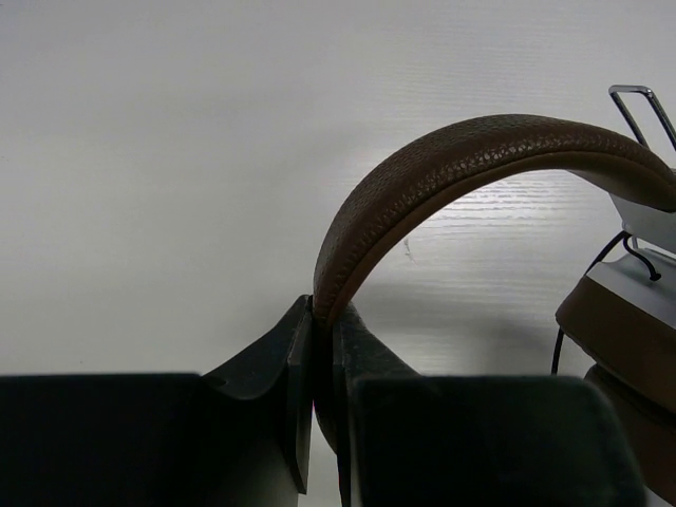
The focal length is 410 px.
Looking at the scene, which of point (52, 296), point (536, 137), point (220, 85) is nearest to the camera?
point (536, 137)

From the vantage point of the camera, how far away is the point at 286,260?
0.252 metres

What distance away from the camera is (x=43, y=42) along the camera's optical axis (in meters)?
0.269

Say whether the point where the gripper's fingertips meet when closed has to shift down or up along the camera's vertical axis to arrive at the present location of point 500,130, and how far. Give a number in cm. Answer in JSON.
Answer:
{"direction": "up", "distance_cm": 5.0}

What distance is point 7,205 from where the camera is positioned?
252 mm

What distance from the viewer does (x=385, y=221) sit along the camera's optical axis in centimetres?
10.8

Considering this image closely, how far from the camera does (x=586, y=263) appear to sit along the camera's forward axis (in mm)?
255

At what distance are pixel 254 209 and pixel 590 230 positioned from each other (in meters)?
0.212

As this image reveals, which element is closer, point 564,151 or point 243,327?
point 564,151

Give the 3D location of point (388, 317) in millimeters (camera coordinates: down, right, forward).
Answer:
(35, 28, 248)

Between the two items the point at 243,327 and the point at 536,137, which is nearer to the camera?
the point at 536,137

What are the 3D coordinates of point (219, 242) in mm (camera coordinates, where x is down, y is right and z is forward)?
(-10, -74, 252)

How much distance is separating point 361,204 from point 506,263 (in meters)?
0.169

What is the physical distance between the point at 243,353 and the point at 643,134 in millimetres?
300

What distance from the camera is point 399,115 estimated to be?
10.51 inches

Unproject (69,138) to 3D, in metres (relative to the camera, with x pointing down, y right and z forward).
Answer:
(-0.077, -0.173, 0.260)

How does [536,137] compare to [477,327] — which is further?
[477,327]

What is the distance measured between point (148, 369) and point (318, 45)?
230 millimetres

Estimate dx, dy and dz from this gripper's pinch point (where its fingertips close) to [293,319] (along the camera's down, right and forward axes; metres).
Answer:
(0.001, -0.008, -0.033)

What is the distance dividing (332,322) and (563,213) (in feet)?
0.680

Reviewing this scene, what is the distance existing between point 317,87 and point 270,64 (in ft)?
0.113

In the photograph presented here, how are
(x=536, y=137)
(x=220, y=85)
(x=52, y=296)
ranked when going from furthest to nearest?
(x=220, y=85)
(x=52, y=296)
(x=536, y=137)

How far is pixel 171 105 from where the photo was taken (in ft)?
0.868

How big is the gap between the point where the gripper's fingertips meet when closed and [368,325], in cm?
10.3

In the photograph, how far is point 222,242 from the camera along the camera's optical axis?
252mm

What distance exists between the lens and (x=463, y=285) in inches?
9.90

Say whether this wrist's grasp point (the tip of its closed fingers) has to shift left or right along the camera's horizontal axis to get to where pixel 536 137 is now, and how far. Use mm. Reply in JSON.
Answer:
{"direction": "right", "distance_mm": 55}
